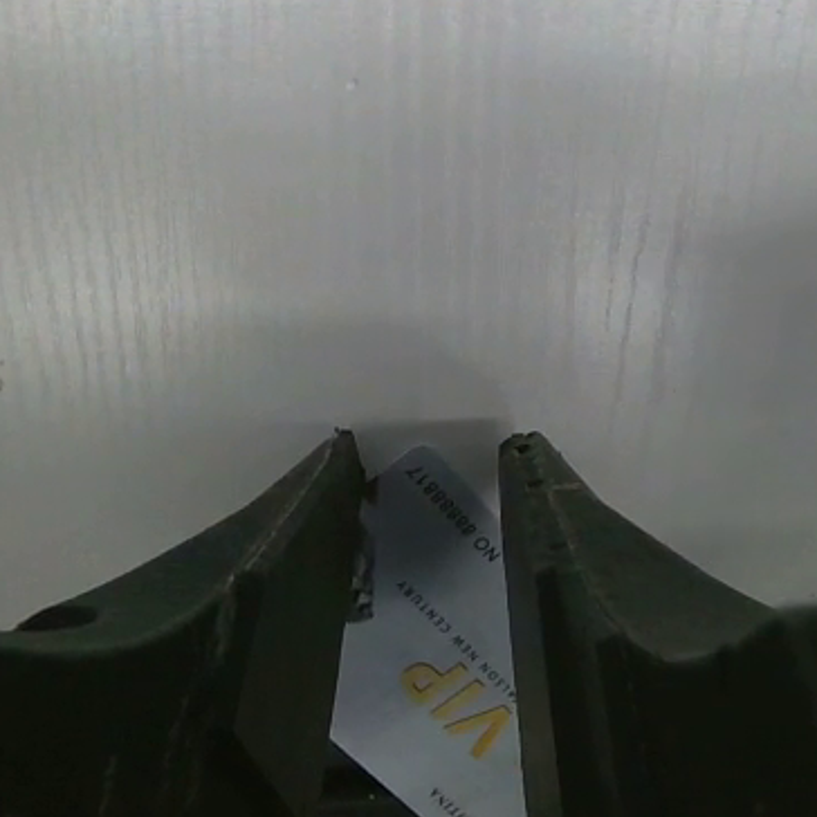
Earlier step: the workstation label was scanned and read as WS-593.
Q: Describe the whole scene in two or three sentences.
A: Two dark gripper fingers reach in from the bottom of the view, with a pale card visible between them. The card has printed black text and large yellow letters. Behind it is a plain, light grey surface with faint streaks and soft shadows.
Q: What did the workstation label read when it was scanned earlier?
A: WS-593
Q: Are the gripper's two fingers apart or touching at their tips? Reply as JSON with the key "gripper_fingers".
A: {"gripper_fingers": "apart"}
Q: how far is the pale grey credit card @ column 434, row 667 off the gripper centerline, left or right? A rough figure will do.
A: Approximately 1 millimeter right.
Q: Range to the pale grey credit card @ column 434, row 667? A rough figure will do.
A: Depth: 167 millimeters.
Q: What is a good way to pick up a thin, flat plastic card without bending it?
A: Grip it lightly by its edges
